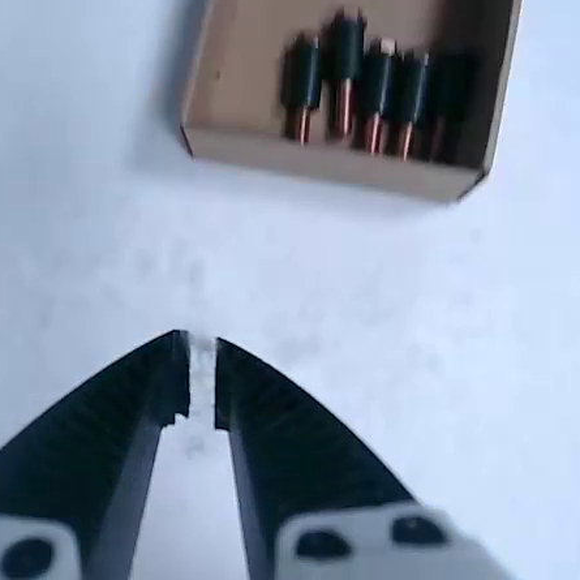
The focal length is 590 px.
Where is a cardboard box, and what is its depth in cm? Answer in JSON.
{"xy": [429, 0], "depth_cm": 34.1}
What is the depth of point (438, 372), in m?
0.306
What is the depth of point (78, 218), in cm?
34.0
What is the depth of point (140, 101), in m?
0.351
